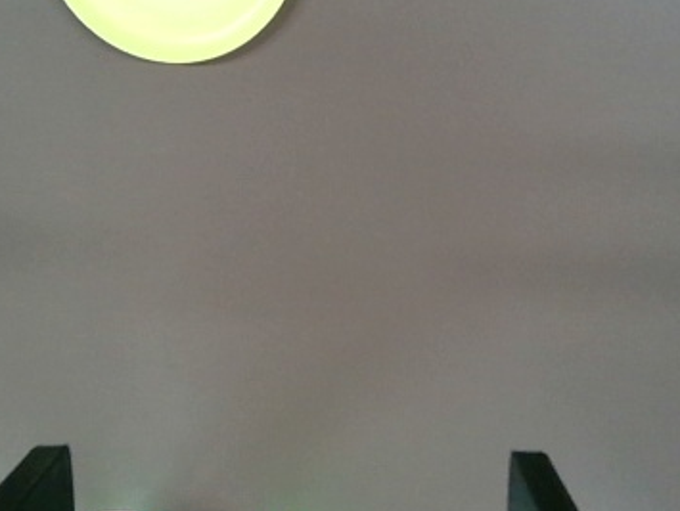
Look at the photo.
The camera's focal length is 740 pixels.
### What is the distance between the camera and the spot at (66, 278)? No need to be exact.
~635 millimeters

### What is the distance between the camera and the spot at (430, 422)? No need to be exact.
~691 millimeters

### Tell me how far it is between the spot at (219, 205) and the spot at (292, 35). No need to be exact.
~151 millimeters

### The spot at (416, 506) or the spot at (219, 205): which one is farther away from the camera?
the spot at (416, 506)

### From the camera, how far is the spot at (412, 460)? No need to be exact.
~708 millimeters

### How far is the spot at (297, 115) from where the picture was taken? No need to be exact.
~578 millimeters

